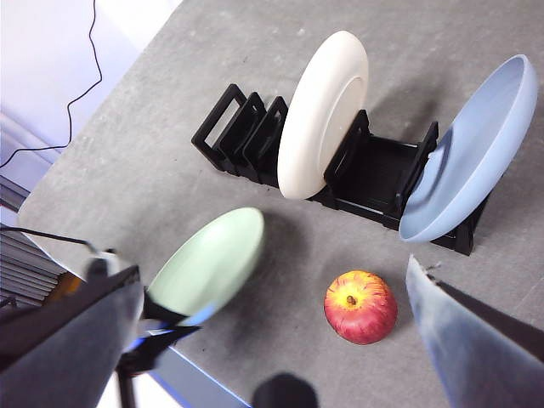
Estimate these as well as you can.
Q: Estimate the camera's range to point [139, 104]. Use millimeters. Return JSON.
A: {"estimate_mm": 834}
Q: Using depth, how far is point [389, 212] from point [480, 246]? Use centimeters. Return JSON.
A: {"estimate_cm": 10.1}
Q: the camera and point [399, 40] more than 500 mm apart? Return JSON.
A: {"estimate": true}
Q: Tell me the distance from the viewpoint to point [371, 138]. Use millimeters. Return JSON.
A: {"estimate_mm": 526}
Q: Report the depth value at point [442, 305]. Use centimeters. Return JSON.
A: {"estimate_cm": 11.0}
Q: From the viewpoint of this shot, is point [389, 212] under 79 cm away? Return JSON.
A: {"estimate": true}
